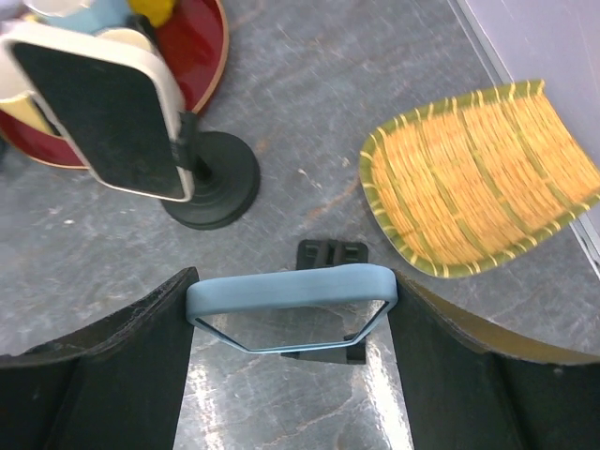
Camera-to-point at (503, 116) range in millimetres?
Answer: about 364 mm
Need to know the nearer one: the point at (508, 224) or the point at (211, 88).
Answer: the point at (508, 224)
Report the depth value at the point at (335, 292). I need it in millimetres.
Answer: about 121 mm
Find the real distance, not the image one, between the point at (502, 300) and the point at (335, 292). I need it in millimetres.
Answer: about 286 mm
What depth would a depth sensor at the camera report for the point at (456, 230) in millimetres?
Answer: about 350 mm
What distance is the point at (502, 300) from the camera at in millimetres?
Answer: about 339 mm
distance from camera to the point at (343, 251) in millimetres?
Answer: about 326 mm
